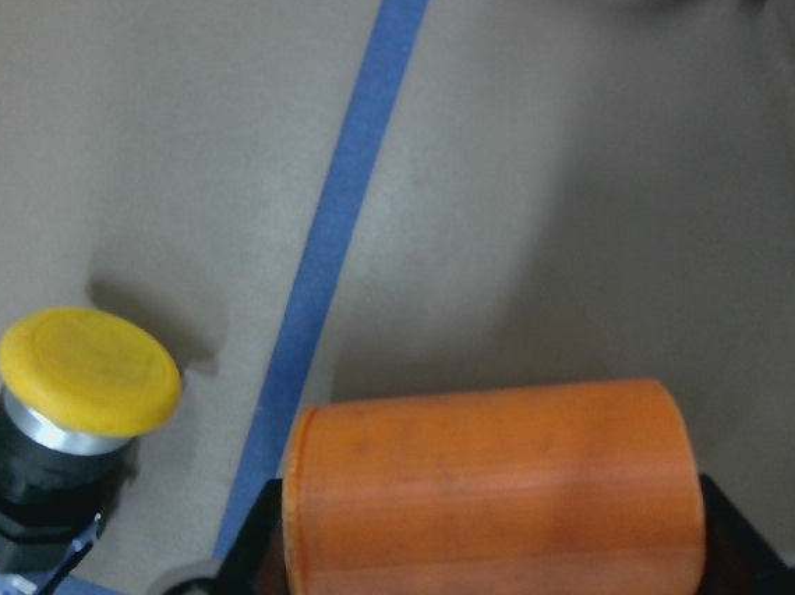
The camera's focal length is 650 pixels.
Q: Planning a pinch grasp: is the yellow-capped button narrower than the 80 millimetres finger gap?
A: yes
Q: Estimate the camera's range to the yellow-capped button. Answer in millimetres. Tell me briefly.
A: I'd estimate 139 millimetres.
